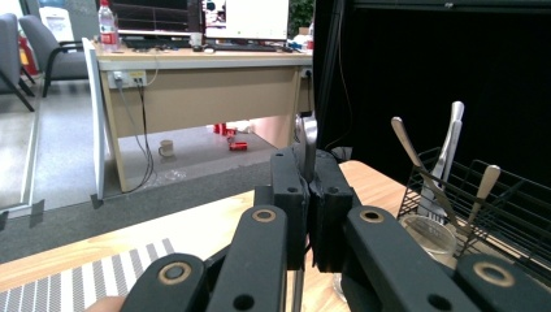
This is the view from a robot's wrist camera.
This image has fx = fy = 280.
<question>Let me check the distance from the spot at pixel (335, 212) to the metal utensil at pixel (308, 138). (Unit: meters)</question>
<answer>My estimate is 0.024 meters.</answer>
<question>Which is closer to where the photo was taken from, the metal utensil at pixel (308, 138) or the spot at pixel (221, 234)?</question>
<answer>The closer one is the metal utensil at pixel (308, 138).</answer>
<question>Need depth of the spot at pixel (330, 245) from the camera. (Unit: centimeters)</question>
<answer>Somewhere near 8.2 centimeters.</answer>
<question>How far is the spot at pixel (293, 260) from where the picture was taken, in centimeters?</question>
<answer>8.5 centimeters.</answer>
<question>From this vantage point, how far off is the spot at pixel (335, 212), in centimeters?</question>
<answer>That's 7.9 centimeters.</answer>
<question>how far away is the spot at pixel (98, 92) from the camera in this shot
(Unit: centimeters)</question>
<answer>Approximately 133.9 centimeters.</answer>
